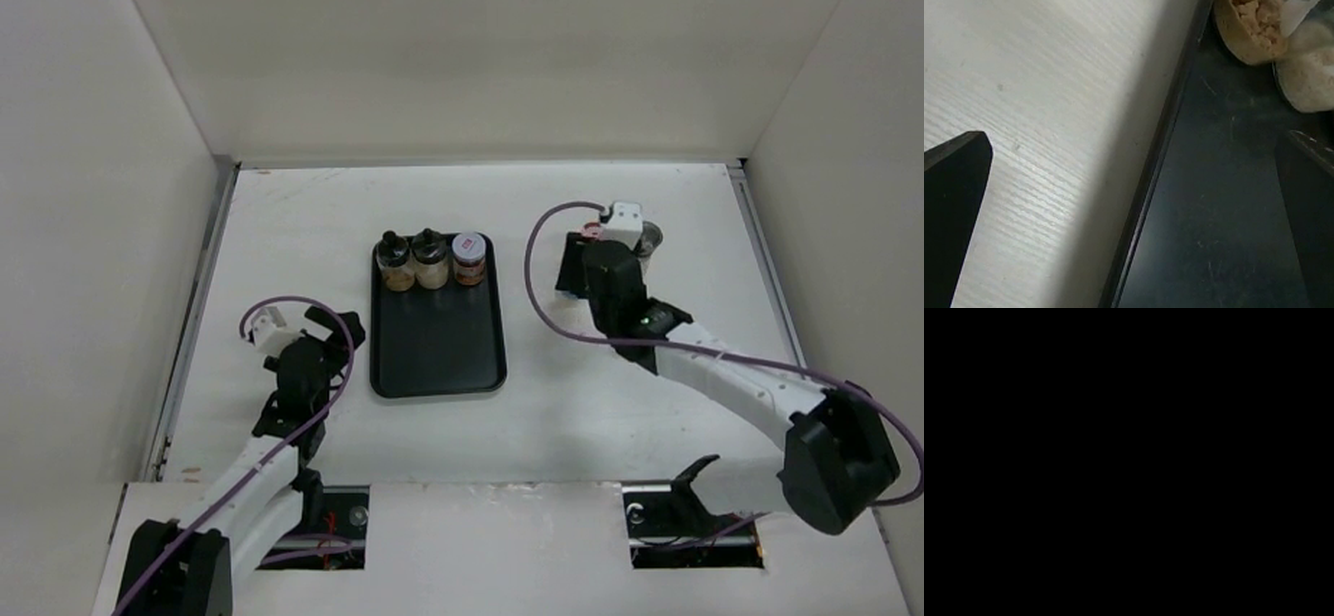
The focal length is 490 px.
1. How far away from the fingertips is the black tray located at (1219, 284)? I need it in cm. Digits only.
15.3
